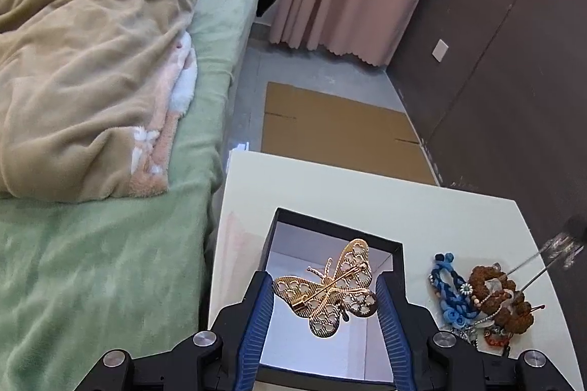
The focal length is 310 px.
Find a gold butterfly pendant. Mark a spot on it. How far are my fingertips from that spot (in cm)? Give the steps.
Where the fingertips would meet: pixel (322, 280), depth ≈ 13.1 cm
Gold butterfly pendant: pixel (341, 293), depth ≈ 11.6 cm
Forward = object depth - fingertip depth = 11.6 - 13.1 = -1.5 cm
Right of the fingertips ≈ 0.7 cm
Down from the fingertips ≈ 0.2 cm
Total distance = √(forward² + right² + down²) = √((-1.5)² + 0.7² + 0.2²) = 1.7 cm
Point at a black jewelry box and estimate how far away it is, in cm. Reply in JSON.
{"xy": [349, 362], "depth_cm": 22.5}
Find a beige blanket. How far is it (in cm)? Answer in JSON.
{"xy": [70, 101], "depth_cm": 22.0}
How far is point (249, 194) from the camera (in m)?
0.302
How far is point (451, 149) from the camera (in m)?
1.133
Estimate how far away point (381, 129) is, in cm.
130.1
